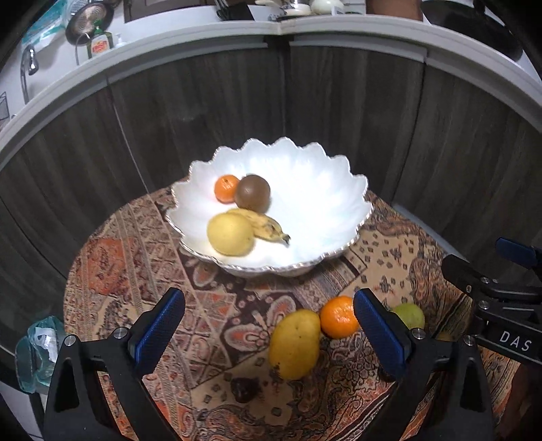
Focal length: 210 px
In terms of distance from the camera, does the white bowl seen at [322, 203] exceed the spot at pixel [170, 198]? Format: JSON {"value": false}
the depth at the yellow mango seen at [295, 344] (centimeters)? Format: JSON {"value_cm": 17.0}
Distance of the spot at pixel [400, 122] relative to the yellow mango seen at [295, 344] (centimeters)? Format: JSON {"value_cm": 39.4}
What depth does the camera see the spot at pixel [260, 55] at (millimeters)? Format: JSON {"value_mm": 397}
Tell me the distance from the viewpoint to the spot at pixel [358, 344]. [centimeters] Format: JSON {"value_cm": 18.8}
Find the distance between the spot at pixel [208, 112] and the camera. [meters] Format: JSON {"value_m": 0.433}
